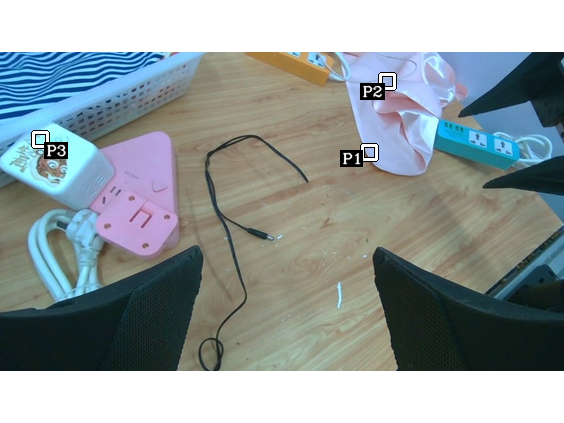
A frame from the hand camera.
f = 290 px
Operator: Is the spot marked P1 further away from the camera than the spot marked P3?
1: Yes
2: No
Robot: 1
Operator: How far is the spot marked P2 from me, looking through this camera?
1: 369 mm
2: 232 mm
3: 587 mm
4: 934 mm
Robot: 3
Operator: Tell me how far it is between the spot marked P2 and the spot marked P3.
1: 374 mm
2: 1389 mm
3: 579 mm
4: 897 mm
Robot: 3
